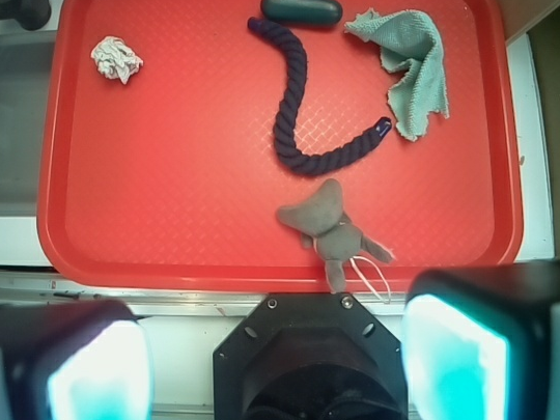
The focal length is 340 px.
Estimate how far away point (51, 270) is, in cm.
29.0
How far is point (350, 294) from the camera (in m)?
0.271
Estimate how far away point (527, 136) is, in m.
0.311
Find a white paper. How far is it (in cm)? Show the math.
Pixel: (117, 57)
Endpoints: (98, 43), (130, 76)
Span in pixels = √((130 - 98)² + (76 - 43)²) = 46 px
Real span ≈ 3.9 cm
Distance = focal length · real span / span in pixels = 340 · 3.9 / 46 = 28.8 cm
